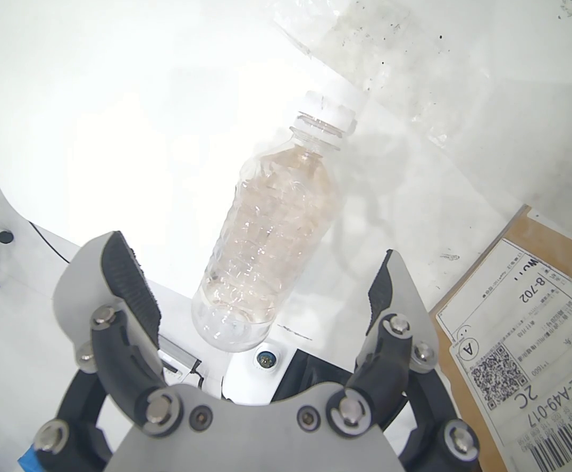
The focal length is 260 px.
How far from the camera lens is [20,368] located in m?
1.512

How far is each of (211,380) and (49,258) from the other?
102.5 centimetres

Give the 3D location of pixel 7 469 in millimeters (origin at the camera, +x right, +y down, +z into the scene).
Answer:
(-3307, 2809, 2261)

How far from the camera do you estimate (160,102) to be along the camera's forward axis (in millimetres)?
179

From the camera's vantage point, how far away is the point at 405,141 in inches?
6.78

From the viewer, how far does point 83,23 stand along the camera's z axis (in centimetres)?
16.1

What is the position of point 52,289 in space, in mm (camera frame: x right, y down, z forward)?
(-1221, 281, 1167)

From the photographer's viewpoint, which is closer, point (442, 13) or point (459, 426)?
point (459, 426)

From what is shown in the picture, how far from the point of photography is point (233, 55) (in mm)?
162

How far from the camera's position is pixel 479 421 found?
0.139 metres

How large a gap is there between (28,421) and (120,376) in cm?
316.0

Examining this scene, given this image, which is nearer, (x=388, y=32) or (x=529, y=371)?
(x=529, y=371)

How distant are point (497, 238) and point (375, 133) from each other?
116 mm

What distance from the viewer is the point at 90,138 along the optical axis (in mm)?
196

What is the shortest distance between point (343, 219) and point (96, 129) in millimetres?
215

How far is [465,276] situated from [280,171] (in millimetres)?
163

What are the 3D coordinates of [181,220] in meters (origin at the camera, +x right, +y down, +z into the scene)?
(-0.093, -0.014, 0.218)

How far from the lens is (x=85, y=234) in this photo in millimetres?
238

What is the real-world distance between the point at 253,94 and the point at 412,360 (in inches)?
6.83

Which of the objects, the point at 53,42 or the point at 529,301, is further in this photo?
the point at 53,42

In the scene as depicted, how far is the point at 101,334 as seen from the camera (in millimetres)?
71

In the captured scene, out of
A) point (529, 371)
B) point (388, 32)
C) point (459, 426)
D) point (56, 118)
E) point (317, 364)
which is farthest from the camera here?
point (317, 364)

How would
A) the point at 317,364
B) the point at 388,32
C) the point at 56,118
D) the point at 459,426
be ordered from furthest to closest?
the point at 317,364, the point at 56,118, the point at 388,32, the point at 459,426
